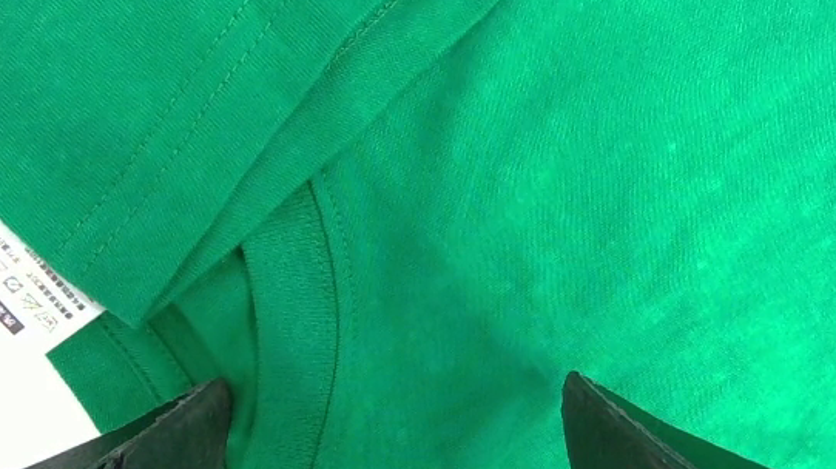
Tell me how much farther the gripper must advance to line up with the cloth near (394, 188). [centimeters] 3
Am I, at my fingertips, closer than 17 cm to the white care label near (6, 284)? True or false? true
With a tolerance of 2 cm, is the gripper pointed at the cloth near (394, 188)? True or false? false
